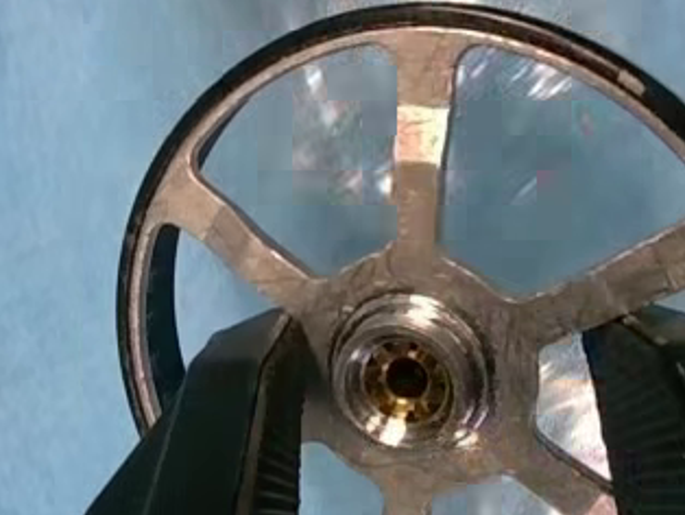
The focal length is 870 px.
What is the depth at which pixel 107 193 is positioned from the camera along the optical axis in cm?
18.5

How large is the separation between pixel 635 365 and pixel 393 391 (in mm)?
27

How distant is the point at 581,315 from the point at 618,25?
0.09 metres

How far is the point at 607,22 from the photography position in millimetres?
164

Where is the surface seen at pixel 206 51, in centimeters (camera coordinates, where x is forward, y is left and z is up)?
(17.6, 2.8, 4.3)

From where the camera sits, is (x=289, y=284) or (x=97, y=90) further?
(x=97, y=90)

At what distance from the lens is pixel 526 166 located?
17.1cm

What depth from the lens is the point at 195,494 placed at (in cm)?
7.0

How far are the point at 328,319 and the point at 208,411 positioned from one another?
2.4 cm

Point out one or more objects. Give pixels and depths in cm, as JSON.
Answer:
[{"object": "spoked rotor", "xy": [439, 361], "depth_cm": 9.5}]

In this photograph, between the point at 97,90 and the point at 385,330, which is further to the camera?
the point at 97,90

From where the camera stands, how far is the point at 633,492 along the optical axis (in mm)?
85

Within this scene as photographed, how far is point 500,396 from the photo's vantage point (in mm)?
95

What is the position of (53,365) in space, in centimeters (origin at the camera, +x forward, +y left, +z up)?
(19.4, 6.5, -2.4)

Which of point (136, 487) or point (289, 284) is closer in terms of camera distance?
point (136, 487)

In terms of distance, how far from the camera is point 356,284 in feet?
0.32

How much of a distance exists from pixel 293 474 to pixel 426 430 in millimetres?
17

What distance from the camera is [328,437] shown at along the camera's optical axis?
0.10 m
